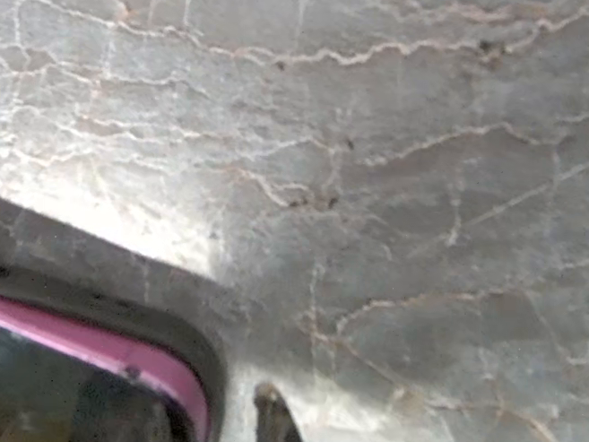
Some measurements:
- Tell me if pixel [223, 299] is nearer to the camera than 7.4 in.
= Yes
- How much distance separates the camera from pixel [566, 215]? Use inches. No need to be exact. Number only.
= 4
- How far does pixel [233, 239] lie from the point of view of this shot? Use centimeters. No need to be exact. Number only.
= 11
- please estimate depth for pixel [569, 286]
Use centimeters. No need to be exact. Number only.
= 11
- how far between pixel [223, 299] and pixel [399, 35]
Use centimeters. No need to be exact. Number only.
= 5
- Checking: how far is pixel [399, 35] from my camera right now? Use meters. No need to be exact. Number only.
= 0.09
